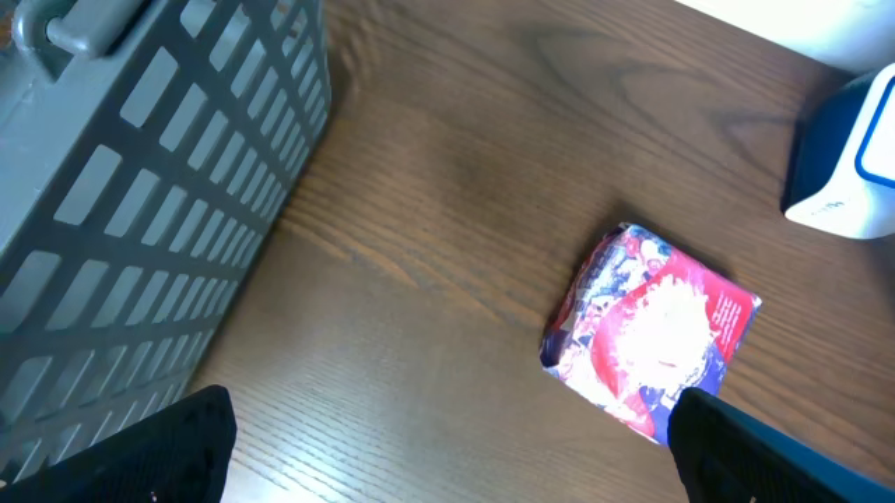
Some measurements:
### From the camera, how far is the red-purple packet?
Around 322 mm.

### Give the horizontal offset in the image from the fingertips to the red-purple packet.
139 mm to the right.

